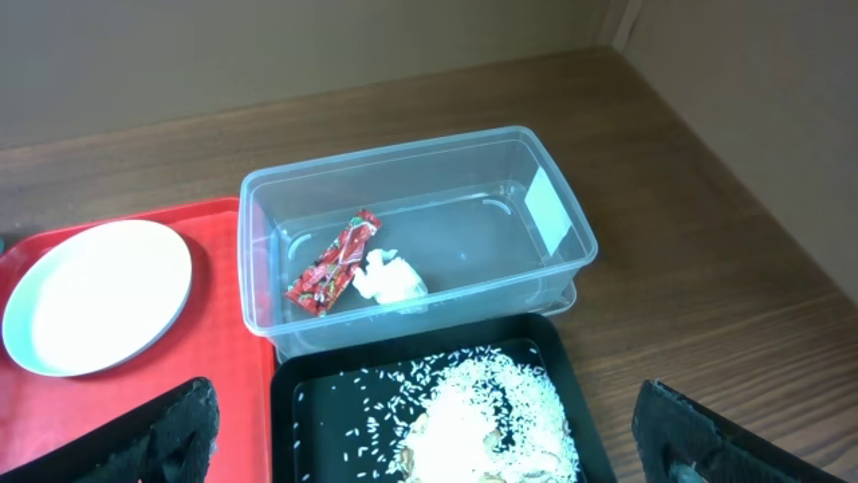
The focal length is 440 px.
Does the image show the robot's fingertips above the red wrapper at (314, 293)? no
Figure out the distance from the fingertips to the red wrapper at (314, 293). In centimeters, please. 37.9 centimetres
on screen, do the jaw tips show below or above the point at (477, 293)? below
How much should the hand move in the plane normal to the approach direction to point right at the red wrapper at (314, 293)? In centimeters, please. 11.8 centimetres to the left / 16.8 centimetres down
